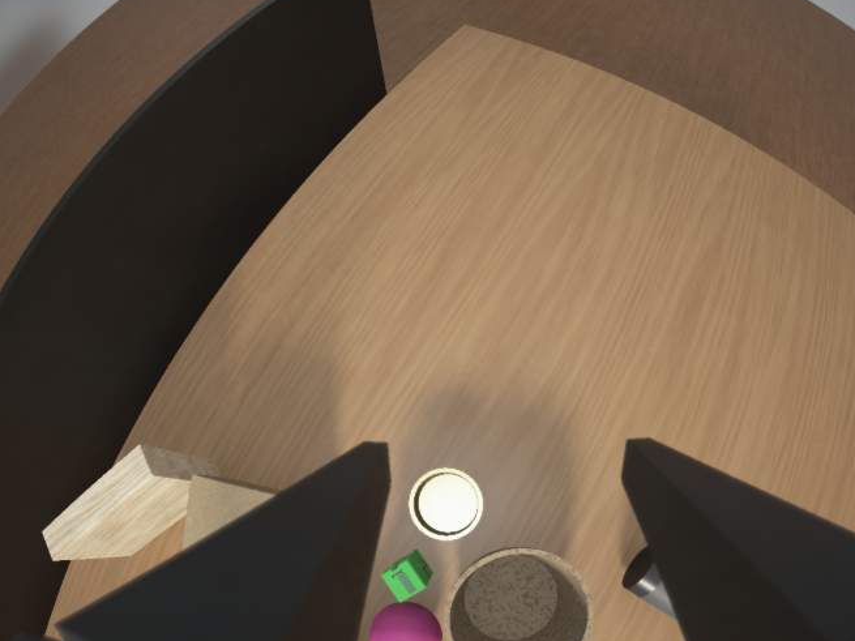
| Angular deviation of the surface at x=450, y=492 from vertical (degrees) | 90 |
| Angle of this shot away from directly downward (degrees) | 22 |
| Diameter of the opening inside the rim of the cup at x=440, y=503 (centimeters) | 4.9 |
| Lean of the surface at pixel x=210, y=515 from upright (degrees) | 90 |
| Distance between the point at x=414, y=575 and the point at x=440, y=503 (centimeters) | 7.8 |
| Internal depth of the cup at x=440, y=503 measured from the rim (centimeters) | 3.7 |
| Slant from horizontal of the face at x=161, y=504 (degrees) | 90 |
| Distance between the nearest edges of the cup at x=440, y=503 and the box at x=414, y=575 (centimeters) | 2.0 |
